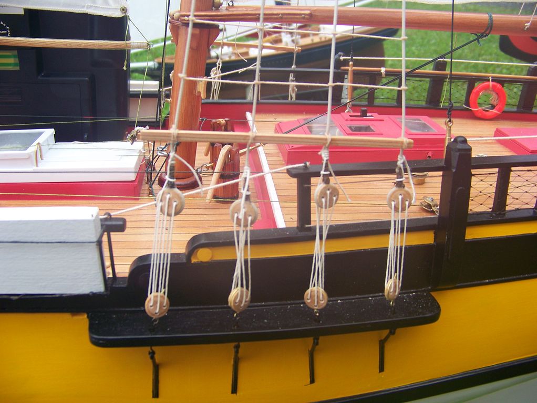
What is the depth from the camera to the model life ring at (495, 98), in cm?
66.4
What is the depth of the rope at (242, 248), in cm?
38.2
